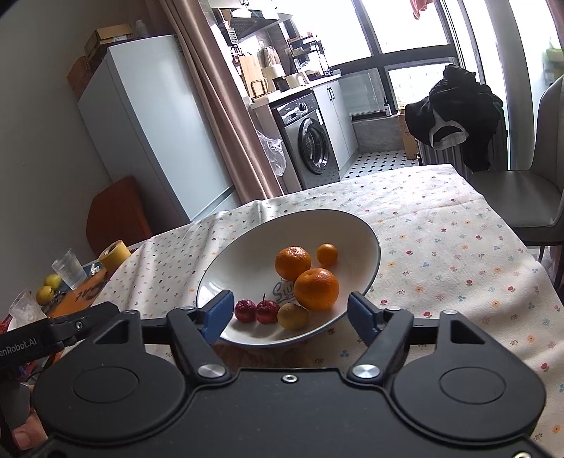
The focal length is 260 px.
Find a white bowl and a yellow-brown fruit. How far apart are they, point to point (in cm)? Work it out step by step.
White bowl: pixel (247, 261), depth ≈ 33.8 cm
Yellow-brown fruit: pixel (293, 316), depth ≈ 22.7 cm
Offset in the image plane ≈ 6.9 cm
Depth offset = 33.8 - 22.7 = 11.1 cm
Distance = sqrt(offset in the image plane^2 + depth offset^2) = sqrt(6.9^2 + 11.1^2) = 13.1 cm
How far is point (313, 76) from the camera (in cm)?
218.7
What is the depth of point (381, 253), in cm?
28.8
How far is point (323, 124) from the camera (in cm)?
199.1
